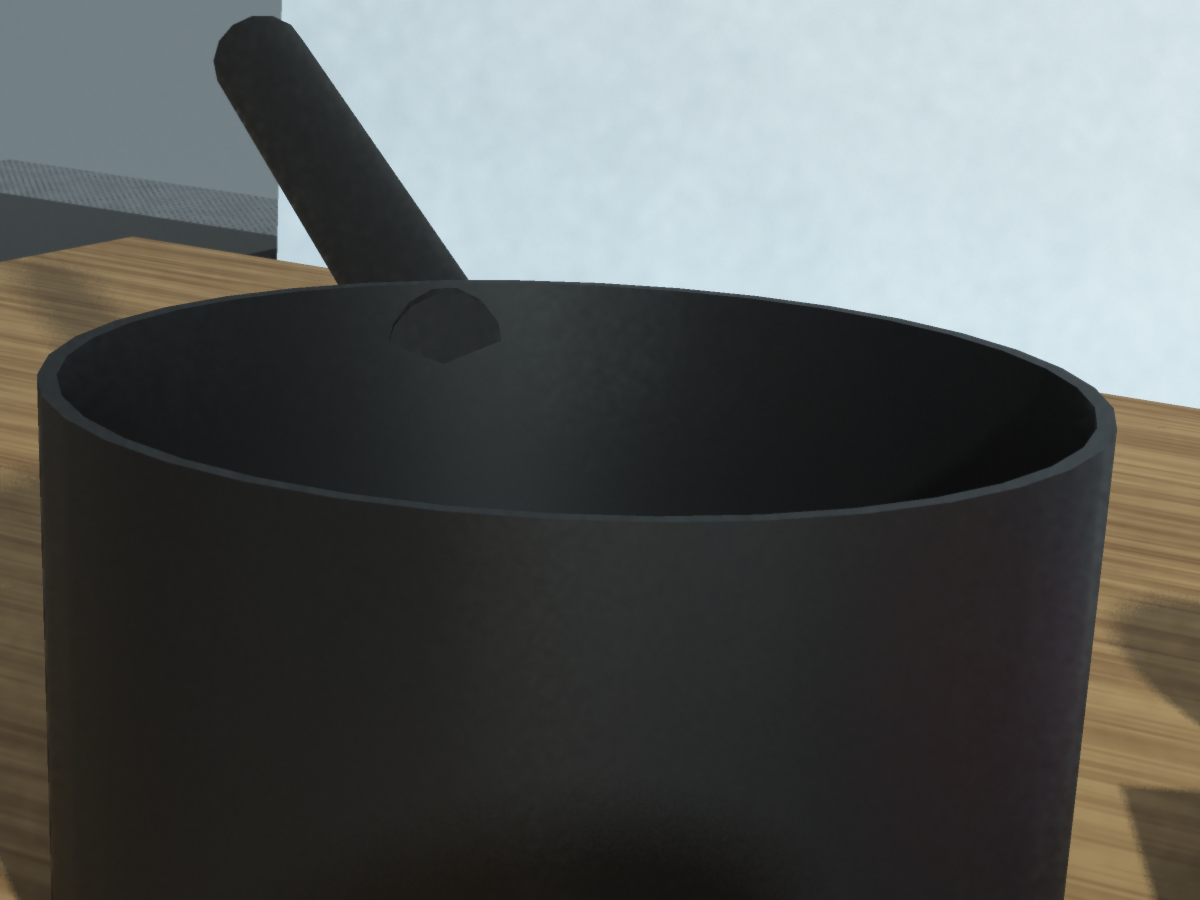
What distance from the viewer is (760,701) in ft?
1.39

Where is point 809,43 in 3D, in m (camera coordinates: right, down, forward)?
(0.074, -0.143, 1.095)

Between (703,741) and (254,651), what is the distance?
0.208 feet

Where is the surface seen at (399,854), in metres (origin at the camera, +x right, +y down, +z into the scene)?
(-0.028, 0.056, 0.428)

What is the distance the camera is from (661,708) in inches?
16.55

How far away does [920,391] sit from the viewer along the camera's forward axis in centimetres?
55.1

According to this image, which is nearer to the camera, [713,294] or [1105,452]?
[1105,452]

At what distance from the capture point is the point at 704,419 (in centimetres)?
57.6

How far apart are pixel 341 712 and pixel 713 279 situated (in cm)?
71.8

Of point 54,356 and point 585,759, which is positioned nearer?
point 585,759

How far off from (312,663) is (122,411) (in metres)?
0.11

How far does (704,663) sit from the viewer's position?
0.42m

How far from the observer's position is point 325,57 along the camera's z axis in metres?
1.21

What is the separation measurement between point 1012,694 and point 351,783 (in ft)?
0.32

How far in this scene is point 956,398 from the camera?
54.4 centimetres

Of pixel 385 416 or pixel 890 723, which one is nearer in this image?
pixel 890 723

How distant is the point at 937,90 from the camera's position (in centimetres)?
107.3
